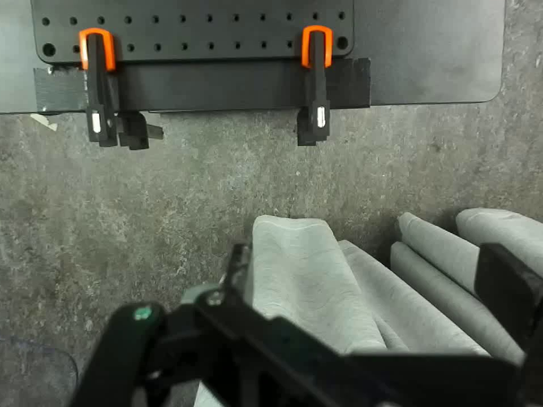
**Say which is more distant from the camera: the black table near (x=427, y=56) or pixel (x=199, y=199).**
Pixel (x=199, y=199) is the farther one.

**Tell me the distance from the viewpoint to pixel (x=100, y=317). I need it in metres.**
Its depth is about 1.62 meters.

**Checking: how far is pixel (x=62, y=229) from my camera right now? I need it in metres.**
Roughly 1.57 meters from the viewpoint.

